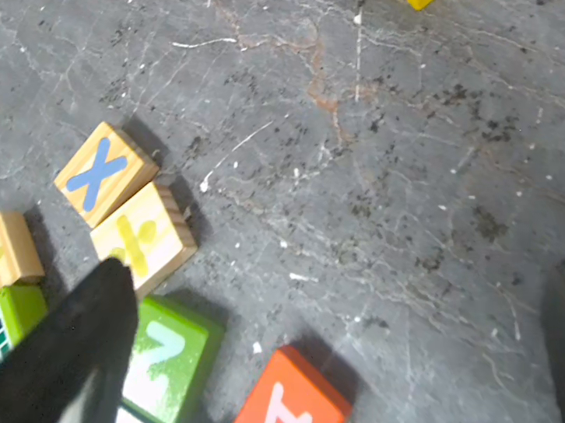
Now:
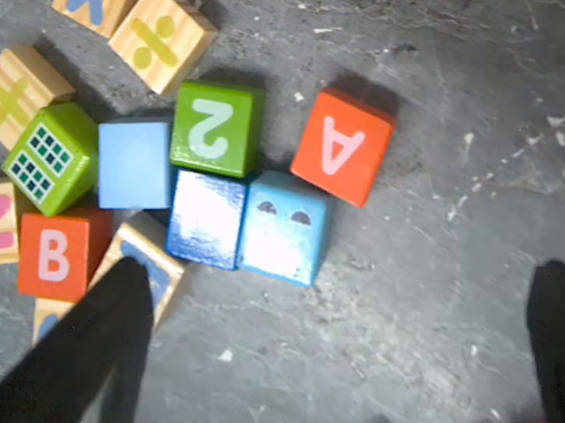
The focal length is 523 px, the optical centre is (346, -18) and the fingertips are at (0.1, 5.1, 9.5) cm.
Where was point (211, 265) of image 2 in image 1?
out of view
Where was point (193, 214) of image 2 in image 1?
out of view
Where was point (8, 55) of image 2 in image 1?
out of view
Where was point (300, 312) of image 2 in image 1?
out of view
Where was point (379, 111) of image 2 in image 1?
[335, 392]
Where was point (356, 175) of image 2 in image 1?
out of view
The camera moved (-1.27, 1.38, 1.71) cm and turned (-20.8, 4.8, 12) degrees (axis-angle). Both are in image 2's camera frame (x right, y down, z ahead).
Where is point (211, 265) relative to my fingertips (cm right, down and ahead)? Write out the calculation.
Same point in image 1: out of view, so can't triangulate
Depth by eye ~ 19.2 cm
Right of the camera ~ -5.0 cm
Down from the camera ~ 9.7 cm
From the fingertips = (right, down, depth) - fingertips = (-5.0, 9.7, 19.2) - (0.1, 5.1, 9.5) = (-5.1, 4.6, 9.7) cm
Between the fingers? no
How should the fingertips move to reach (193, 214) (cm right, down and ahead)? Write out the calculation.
Same point in image 1: out of view, so can't triangulate
Depth by eye ~ 19.5 cm
Right of the camera ~ -5.7 cm
Down from the camera ~ 8.1 cm
From the fingertips = (right, down, depth) - fingertips = (-5.7, 8.1, 19.5) - (0.1, 5.1, 9.5) = (-5.8, 3.0, 10.0) cm
Between the fingers? no
